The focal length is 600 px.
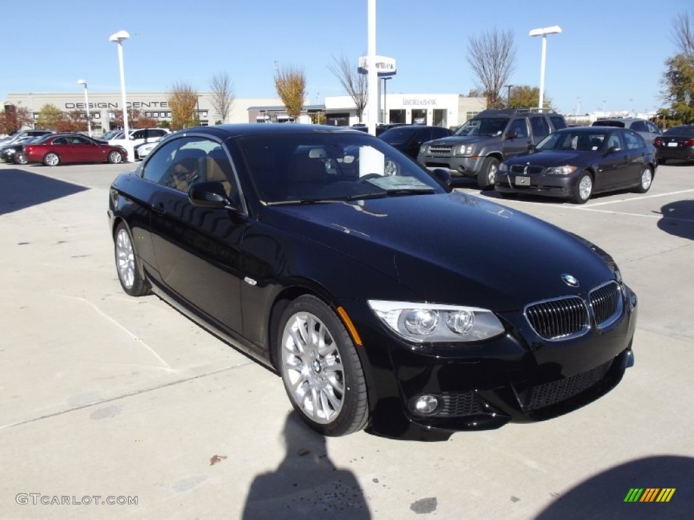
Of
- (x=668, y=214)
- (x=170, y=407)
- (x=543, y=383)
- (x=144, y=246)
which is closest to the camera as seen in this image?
(x=543, y=383)

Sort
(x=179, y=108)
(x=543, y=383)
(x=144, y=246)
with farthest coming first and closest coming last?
1. (x=179, y=108)
2. (x=144, y=246)
3. (x=543, y=383)

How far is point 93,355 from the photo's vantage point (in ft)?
13.9

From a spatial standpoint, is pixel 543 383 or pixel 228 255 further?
pixel 228 255

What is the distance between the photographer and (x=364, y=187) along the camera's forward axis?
417 cm

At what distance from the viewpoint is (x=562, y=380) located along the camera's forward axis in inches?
111

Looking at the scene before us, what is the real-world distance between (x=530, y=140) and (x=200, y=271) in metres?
13.0

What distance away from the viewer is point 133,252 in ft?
17.3

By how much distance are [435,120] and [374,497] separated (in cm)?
6505

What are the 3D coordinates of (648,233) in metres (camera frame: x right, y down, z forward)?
(4.35, -0.39, 8.59)

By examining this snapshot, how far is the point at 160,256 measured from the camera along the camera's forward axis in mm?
4660

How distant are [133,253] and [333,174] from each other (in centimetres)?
216

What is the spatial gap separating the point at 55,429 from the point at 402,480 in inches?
74.5

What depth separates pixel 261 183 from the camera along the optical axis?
378cm

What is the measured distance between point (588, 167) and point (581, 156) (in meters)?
0.32

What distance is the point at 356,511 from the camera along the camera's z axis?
258 centimetres

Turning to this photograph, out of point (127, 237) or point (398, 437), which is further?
point (127, 237)

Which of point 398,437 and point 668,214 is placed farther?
point 668,214

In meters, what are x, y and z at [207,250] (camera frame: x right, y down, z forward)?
(-0.91, -0.06, 3.91)

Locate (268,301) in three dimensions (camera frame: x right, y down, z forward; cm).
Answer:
(-45, 24, 337)

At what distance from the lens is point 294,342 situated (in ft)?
10.6

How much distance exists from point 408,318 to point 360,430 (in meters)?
0.72

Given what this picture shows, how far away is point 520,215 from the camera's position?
4145 millimetres
